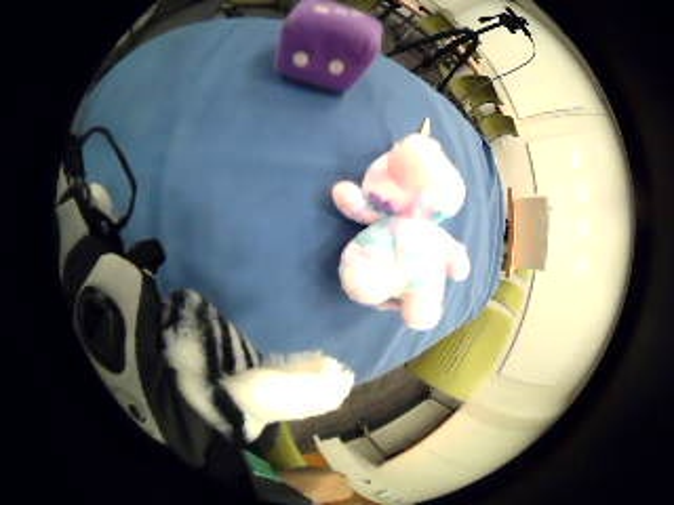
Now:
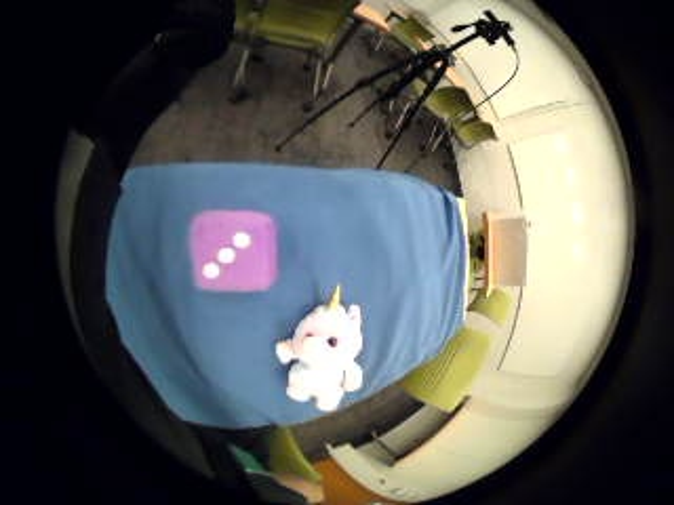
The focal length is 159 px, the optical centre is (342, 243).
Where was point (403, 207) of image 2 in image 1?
[456, 123]
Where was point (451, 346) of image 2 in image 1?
[473, 328]
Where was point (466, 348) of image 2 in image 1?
[486, 331]
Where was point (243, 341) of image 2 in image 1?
[290, 151]
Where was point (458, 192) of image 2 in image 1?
hidden
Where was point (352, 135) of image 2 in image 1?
hidden
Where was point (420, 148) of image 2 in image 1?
hidden
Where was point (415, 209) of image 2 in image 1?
[465, 132]
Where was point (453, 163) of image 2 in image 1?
hidden
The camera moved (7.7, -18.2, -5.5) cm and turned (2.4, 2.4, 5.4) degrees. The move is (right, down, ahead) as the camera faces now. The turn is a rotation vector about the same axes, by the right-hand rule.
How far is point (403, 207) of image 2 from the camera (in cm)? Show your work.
Match in image 1: (456, 123)
Lens distortion: too large to triangulate
Estimated depth ≈ 29.5 cm
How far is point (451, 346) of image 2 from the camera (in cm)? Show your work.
Match in image 1: (473, 328)
Lens distortion: too large to triangulate
Estimated depth ≈ 63.9 cm
